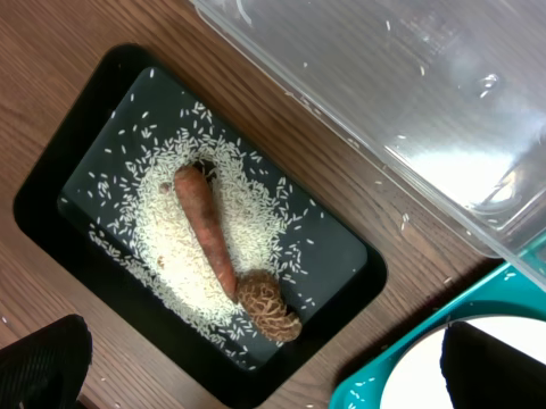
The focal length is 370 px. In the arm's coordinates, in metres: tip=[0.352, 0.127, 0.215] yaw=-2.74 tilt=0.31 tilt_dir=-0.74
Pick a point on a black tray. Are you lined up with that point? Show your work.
Black tray: pixel (241, 373)
Going straight down, the gripper lands at: (300, 202)
Error right in the picture: about -0.051 m
Error up in the picture: about -0.165 m
Picture right, in the arm's axes = (cos(yaw), sin(yaw)) = (cos(-2.74), sin(-2.74)) = (-0.920, -0.391)
Picture up, in the arm's axes = (-sin(yaw), cos(yaw)) = (0.391, -0.920)
Move = error right * picture right + error up * picture up = -0.051 * (-0.920, -0.391) + (-0.165) * (0.391, -0.920) = (-0.018, 0.172) m
New position = tip + move = (0.352, 0.127) + (-0.018, 0.172) = (0.334, 0.299) m
Distance to move = sqrt((-0.018)^2 + 0.172^2) = 0.173 m
Lined up (within 0.02 m)? 0.173 >= 0.02, so no
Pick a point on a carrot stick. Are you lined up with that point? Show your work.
Carrot stick: pixel (191, 186)
Going straight down, the gripper lands at: (300, 202)
Error right in the picture: about -0.086 m
Error up in the picture: about 0.014 m
Picture right, in the arm's axes = (cos(yaw), sin(yaw)) = (cos(-2.74), sin(-2.74)) = (-0.920, -0.391)
Picture up, in the arm's axes = (-sin(yaw), cos(yaw)) = (0.391, -0.920)
Move = error right * picture right + error up * picture up = -0.086 * (-0.920, -0.391) + 0.014 * (0.391, -0.920) = (0.085, 0.021) m
New position = tip + move = (0.352, 0.127) + (0.085, 0.021) = (0.437, 0.148) m
Distance to move = sqrt(0.085^2 + 0.021^2) = 0.088 m
Lined up (within 0.02 m)? 0.088 >= 0.02, so no
